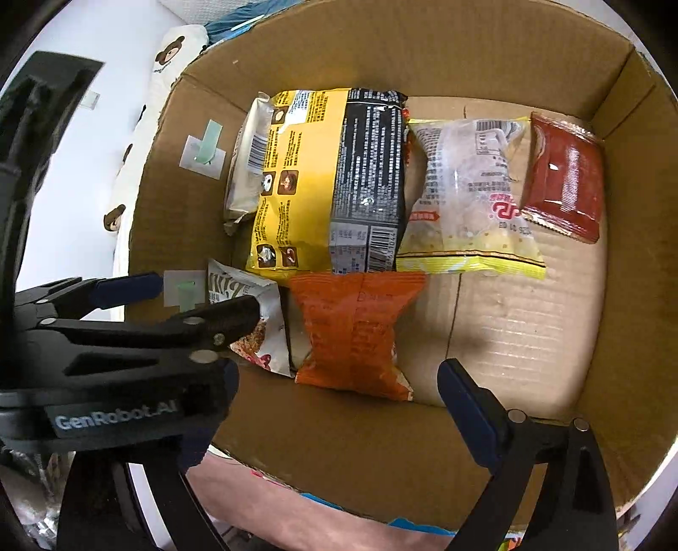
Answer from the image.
Give me the range from the camera to the cookie bag located at (273,330).
18.5 centimetres
Which is at less depth: the spot at pixel (172,277) or the orange snack bag located at (352,331)?
the orange snack bag located at (352,331)
how about the spot at pixel (484,282), is it farther than 20 centimetres from the camera
True or false?
false
How far from the camera would you say the spot at pixel (486,476) is?
8.7 centimetres
